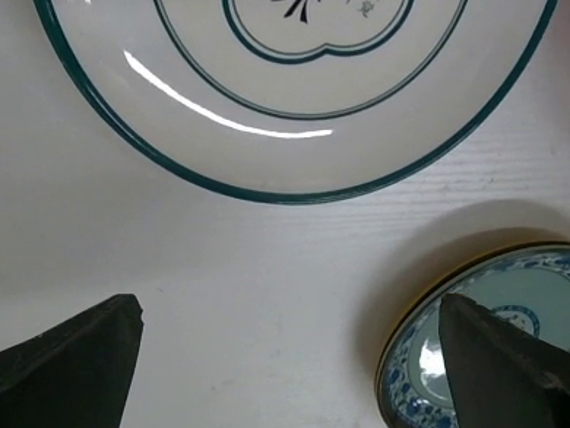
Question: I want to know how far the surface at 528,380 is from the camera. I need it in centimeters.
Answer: The camera is 8.6 centimeters from the surface at 528,380.

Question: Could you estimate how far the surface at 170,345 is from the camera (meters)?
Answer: I'd say 0.284 meters.

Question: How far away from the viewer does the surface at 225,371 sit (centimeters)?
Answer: Roughly 30.0 centimeters from the viewpoint.

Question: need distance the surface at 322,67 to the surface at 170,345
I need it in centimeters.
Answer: The distance is about 15.4 centimeters.

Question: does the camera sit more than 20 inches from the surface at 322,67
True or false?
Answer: false

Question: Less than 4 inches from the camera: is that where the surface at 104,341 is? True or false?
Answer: false

